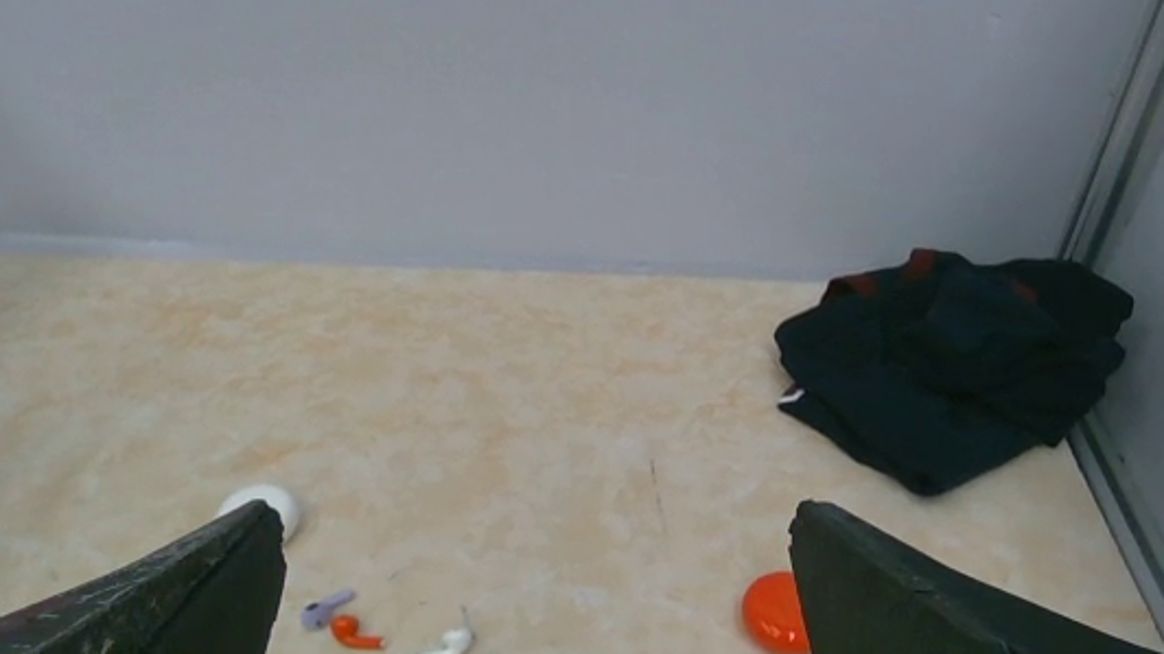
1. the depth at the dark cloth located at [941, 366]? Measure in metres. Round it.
0.56 metres.
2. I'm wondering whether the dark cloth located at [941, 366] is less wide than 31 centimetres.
Yep.
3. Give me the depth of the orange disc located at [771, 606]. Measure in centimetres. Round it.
45 centimetres.
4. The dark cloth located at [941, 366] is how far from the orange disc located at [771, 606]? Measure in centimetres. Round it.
22 centimetres.
